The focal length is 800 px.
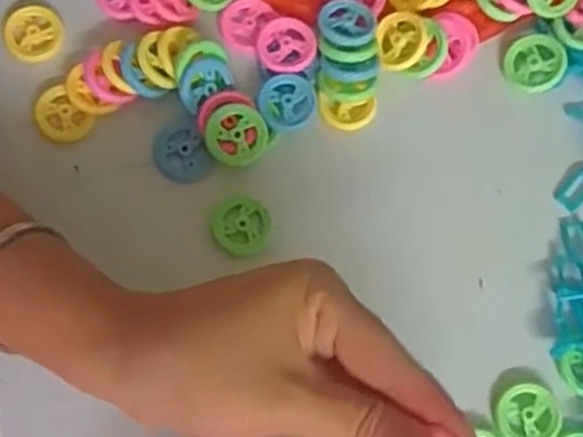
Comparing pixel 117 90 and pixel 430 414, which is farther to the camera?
pixel 117 90

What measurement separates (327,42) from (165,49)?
80 millimetres

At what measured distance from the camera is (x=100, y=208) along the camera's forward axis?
38.3 cm

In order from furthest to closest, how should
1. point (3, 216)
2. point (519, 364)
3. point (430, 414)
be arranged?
point (519, 364) > point (3, 216) > point (430, 414)

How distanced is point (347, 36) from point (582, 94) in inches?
4.85

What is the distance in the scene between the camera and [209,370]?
10.53 inches

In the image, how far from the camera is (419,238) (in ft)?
1.28

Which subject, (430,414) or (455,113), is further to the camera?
(455,113)

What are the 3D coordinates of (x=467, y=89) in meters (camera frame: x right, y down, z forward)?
(0.088, -0.064, 0.406)

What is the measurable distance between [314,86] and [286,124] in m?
0.03

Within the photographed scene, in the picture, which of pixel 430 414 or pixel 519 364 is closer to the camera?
pixel 430 414

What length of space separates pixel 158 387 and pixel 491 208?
7.78 inches

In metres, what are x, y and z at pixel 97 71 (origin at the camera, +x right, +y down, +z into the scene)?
(-0.095, -0.072, 0.387)

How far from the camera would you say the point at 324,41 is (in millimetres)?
397

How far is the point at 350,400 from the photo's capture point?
27.6cm

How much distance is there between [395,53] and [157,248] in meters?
0.15

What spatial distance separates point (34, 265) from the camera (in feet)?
0.97

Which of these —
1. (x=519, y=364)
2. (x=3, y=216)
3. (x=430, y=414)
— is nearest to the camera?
(x=430, y=414)

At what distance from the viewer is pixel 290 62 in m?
0.40

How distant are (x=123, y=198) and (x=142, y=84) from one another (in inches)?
2.21

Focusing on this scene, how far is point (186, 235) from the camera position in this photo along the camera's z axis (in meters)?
0.38

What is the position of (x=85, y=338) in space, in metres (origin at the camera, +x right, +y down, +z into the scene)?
(-0.074, 0.043, 0.283)

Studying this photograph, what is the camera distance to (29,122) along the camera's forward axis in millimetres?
388
